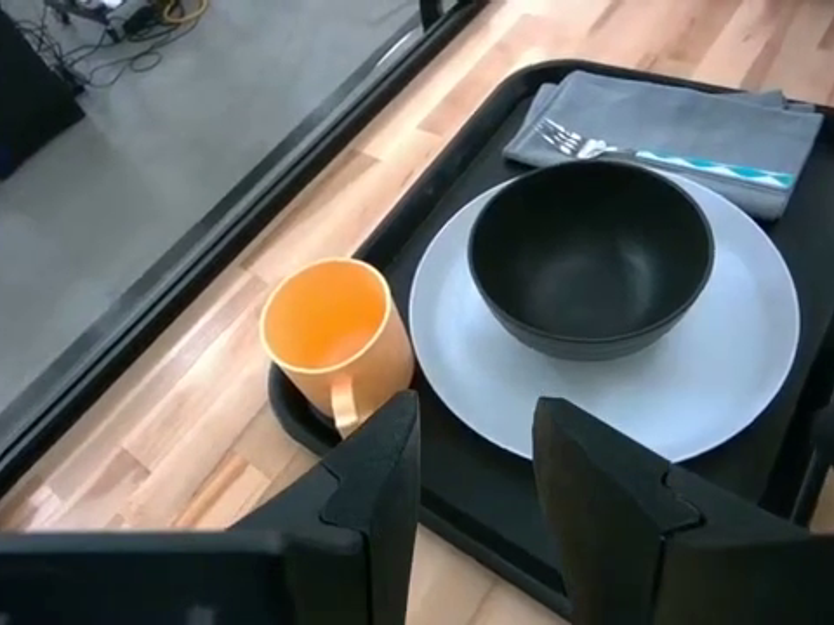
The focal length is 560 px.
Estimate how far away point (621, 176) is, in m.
0.39
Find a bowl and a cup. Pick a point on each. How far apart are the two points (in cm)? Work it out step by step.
Bowl: pixel (591, 240), depth ≈ 42.6 cm
Cup: pixel (329, 323), depth ≈ 40.2 cm
Offset across the image ≈ 20.5 cm
Depth offset = 42.6 - 40.2 = 2.4 cm
Distance = √(offset across the image² + depth offset²) = √(20.5² + 2.4²) = 20.6 cm
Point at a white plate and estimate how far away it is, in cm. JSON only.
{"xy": [685, 391], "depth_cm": 36.4}
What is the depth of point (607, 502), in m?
0.07
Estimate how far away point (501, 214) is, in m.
0.40
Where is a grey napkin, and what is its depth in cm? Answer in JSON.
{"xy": [735, 129], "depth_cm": 46.6}
